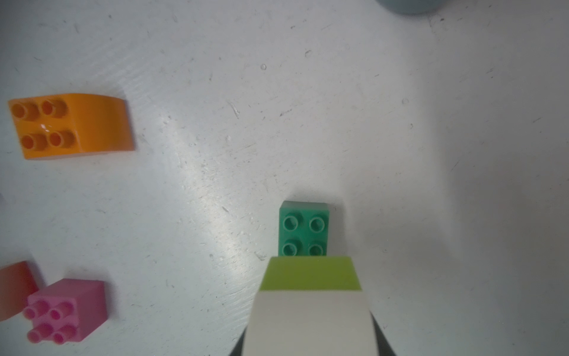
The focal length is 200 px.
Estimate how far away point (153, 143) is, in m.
0.136
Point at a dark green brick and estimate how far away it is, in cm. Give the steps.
Pixel: (303, 229)
Opposite edges: (279, 228), (328, 229)
Span in the image = √((328 - 279)² + (229 - 228)²) = 49 px
Physical span ≈ 3.1 cm
Depth = focal length · physical span / span in the image = 200 · 3.1 / 49 = 12.7 cm
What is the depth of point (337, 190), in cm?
14.0
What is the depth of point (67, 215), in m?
0.142
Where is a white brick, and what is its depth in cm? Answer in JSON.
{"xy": [311, 320], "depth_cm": 5.7}
